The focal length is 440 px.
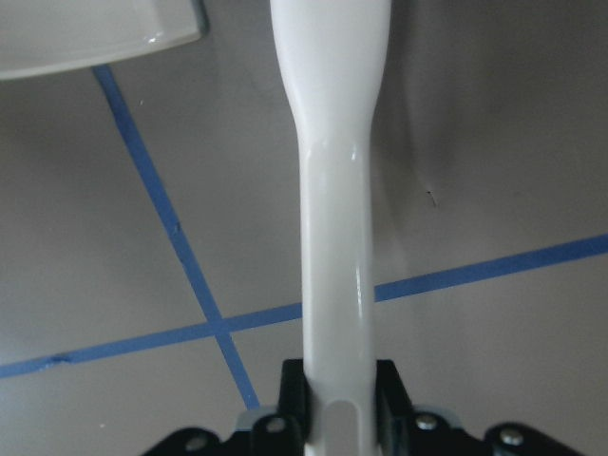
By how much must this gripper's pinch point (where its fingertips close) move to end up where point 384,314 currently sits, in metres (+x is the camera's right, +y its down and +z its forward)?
(0.030, -0.011, 0.079)

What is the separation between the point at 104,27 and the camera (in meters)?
0.209

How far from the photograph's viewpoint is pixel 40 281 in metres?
0.270

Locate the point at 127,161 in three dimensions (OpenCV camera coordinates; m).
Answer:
(-0.097, -0.033, 0.233)

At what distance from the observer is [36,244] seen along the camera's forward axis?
26.1cm

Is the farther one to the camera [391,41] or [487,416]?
[487,416]

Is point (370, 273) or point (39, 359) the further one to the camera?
point (39, 359)

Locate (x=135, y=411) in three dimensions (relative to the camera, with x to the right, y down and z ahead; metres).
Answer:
(-0.117, 0.125, 0.294)

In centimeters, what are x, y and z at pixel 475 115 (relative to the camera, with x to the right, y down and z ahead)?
(7.4, -4.9, 19.7)

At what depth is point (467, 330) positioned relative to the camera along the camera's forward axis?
0.233 meters

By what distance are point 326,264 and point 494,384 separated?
15.9cm

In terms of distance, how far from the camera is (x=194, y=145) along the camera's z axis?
0.224 meters

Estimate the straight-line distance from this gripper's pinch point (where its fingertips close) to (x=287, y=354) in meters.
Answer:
0.102

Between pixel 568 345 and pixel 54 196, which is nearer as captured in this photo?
pixel 568 345

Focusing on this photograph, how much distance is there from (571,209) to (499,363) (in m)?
0.091

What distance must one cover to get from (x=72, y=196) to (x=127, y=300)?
68 millimetres

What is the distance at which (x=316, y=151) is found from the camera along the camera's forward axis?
0.143 metres

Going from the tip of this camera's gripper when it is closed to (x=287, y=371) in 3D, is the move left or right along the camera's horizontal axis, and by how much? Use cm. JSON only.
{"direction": "left", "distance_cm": 1.8}

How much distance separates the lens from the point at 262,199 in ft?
0.746

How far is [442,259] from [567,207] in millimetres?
62

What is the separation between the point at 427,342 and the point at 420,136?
11.2cm

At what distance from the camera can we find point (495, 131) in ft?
0.649

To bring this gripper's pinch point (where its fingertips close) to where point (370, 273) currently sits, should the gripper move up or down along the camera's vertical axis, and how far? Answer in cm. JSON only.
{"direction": "up", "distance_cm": 4.4}

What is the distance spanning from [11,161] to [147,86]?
0.096 m

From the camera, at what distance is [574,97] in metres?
0.188

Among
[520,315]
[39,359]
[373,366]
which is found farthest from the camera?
[39,359]

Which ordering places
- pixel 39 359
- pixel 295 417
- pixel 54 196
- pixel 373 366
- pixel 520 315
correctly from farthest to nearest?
pixel 39 359, pixel 54 196, pixel 520 315, pixel 373 366, pixel 295 417
